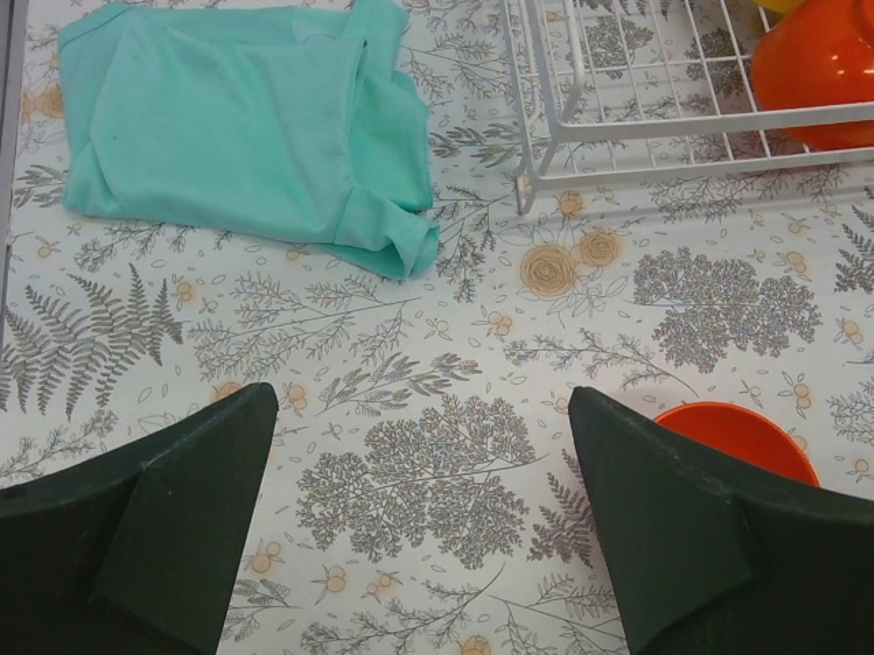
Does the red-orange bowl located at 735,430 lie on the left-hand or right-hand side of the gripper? Right
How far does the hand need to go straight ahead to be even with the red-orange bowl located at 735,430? 7.3 cm
